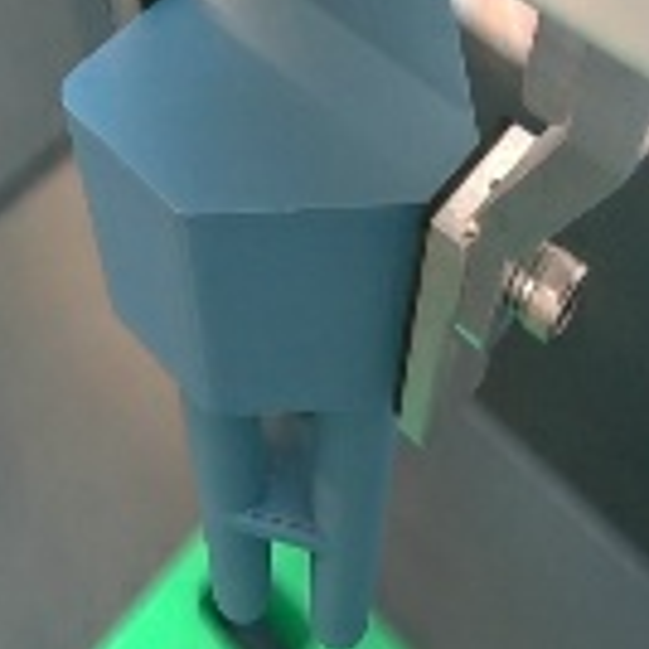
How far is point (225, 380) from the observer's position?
14.2cm

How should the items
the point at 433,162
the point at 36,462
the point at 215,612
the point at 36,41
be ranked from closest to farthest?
1. the point at 433,162
2. the point at 215,612
3. the point at 36,462
4. the point at 36,41

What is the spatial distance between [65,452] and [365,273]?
361mm

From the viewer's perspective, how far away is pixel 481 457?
46.3cm

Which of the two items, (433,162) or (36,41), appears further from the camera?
(36,41)

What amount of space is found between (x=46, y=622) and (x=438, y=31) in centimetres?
34.2

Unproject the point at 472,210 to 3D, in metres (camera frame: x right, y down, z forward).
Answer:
(0.022, -0.012, 0.117)

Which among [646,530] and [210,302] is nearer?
[210,302]

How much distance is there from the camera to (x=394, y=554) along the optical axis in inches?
16.83

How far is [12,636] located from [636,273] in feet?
1.122

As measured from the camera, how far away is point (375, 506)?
0.597 ft

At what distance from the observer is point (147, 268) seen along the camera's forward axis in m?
0.137

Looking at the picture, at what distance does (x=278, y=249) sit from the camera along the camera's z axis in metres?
0.124

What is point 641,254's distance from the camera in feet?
1.157

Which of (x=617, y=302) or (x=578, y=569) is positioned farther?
(x=578, y=569)

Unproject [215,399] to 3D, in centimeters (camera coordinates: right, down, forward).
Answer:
(-2.1, 1.1, 14.6)

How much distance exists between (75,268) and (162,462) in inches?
5.34

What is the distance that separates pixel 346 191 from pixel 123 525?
0.340 m

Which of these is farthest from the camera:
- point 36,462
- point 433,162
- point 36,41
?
point 36,41

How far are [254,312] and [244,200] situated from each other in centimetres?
1.7

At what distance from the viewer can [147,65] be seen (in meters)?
0.137

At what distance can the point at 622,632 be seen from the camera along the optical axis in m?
0.418

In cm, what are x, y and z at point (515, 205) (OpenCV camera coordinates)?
(2.7, -1.3, 11.3)
